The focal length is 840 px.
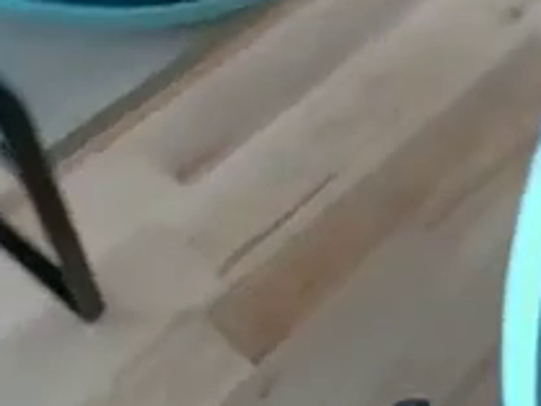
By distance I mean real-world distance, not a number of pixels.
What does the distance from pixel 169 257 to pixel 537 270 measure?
0.957 ft

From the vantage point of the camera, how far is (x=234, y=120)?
477 millimetres

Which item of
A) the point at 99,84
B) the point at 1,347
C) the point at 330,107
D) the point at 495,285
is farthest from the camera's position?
the point at 330,107

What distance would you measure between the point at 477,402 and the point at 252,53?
23.5 cm

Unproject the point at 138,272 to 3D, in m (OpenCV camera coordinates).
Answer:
(-0.061, 0.035, 0.427)

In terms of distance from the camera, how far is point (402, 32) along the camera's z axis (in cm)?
52.2

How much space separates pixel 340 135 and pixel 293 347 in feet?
0.425

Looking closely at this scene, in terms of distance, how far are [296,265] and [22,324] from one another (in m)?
0.129

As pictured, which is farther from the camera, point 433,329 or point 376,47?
point 376,47

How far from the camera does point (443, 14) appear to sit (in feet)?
1.753

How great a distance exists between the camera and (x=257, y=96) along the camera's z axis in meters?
0.486

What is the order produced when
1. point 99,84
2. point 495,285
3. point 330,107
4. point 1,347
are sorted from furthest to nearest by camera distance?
point 330,107 > point 495,285 > point 1,347 > point 99,84

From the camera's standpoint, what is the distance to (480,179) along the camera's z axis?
18.68 inches

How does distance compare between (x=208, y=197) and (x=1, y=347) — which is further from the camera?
(x=208, y=197)

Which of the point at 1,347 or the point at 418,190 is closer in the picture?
the point at 1,347

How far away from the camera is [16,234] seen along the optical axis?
1.417 feet

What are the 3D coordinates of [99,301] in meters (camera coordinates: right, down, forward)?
(-0.074, 0.045, 0.399)

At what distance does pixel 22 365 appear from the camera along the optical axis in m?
0.401

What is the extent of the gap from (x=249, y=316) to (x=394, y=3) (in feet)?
0.750

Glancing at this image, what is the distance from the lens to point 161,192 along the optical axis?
17.74 inches

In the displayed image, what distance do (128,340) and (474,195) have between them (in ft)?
0.662

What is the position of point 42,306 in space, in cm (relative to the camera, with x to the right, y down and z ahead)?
(-10.2, 4.9, 41.5)

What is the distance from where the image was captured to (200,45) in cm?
31.5
